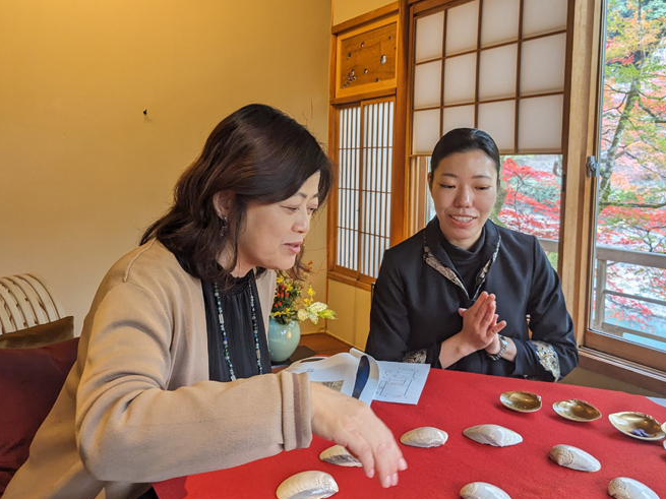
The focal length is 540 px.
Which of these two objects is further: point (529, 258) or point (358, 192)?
point (358, 192)

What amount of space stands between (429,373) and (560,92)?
1929 mm

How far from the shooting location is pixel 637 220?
2.91m

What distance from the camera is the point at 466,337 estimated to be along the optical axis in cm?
154

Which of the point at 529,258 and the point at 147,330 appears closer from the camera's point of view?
the point at 147,330

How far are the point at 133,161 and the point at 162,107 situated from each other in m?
0.46

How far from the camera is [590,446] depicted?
101 cm

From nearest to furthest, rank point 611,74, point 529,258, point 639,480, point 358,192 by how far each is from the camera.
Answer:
1. point 639,480
2. point 529,258
3. point 611,74
4. point 358,192

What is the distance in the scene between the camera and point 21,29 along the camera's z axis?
11.6 ft

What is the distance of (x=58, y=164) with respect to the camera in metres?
3.73

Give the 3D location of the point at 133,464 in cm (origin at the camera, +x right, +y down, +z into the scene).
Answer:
(-28, 30, 76)

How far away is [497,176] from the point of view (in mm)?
1720

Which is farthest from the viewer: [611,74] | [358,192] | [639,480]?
[358,192]

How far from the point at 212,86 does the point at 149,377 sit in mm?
3749

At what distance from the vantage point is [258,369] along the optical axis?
1384mm

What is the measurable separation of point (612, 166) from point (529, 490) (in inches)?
95.6

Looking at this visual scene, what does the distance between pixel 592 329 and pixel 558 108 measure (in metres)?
1.11

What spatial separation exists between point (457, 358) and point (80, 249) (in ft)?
10.3

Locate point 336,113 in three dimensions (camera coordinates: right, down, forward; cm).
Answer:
(3, -124, 494)

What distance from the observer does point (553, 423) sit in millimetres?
1105

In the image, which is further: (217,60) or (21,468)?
(217,60)

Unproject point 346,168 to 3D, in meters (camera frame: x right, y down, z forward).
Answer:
(0.12, -0.74, 4.94)

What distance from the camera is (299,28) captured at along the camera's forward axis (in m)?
4.62
